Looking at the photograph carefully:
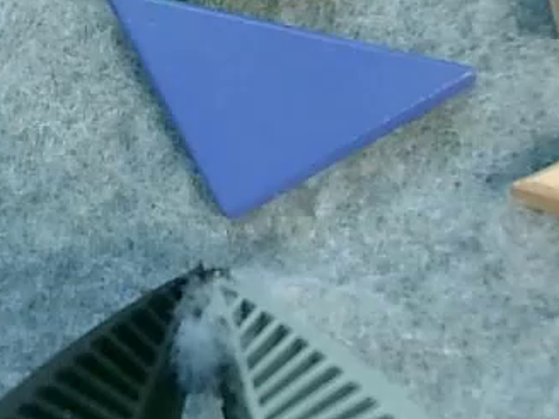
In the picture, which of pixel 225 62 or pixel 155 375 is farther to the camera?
pixel 225 62

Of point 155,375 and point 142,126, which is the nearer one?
point 155,375

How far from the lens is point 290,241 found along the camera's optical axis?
0.437 feet

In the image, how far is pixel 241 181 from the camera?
0.13 metres

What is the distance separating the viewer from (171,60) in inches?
5.07

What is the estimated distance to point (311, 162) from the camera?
0.13 metres

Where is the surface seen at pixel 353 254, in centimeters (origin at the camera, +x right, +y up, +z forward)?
(1.2, -0.8, 13.2)

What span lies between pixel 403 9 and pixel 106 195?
0.202 ft

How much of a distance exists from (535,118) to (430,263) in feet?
0.10

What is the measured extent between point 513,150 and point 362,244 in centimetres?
2.9

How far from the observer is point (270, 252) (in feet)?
0.44

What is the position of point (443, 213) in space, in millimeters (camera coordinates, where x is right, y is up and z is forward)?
(27, -1, 130)

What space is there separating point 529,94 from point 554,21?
13 mm

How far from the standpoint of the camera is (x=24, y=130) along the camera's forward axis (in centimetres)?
14.0

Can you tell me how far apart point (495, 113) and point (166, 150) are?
5.7 centimetres

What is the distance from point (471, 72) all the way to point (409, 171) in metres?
0.02

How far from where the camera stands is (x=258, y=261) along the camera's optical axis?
0.13 metres

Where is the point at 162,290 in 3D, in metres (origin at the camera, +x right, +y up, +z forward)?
(-0.018, -0.013, 0.120)

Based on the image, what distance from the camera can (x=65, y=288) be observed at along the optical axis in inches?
5.44

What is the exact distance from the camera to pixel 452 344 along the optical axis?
12.9 cm
